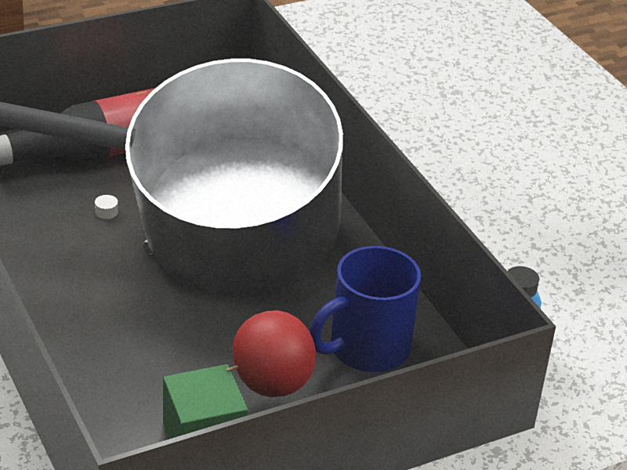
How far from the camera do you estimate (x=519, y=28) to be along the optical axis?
1.879 m

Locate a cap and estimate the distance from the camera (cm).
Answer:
(106, 207), 152.4 cm

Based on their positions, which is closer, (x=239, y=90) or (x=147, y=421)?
(x=147, y=421)

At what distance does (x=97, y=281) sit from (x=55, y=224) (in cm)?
9.8

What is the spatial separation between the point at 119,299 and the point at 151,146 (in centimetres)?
15.5

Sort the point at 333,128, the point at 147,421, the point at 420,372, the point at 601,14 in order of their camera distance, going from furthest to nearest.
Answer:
1. the point at 601,14
2. the point at 333,128
3. the point at 147,421
4. the point at 420,372

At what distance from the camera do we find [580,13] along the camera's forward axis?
352.4cm

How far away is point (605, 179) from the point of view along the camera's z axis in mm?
1641

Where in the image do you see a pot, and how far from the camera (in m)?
(226, 172), 1.525 m

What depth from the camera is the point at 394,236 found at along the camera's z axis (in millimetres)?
1498

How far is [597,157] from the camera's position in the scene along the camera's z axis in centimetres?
167.2

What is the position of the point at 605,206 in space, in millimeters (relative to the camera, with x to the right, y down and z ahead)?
(306, -30, 1604)

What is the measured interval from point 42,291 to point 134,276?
8.8 centimetres

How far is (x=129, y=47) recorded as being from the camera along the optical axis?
1645 mm

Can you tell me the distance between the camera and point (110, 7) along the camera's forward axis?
3.415 m

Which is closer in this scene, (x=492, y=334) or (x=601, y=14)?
(x=492, y=334)

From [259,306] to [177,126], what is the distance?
7.98 inches

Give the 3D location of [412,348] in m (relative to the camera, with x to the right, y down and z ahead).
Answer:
(0.091, 0.104, 1.409)

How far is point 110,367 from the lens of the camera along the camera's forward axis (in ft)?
4.475
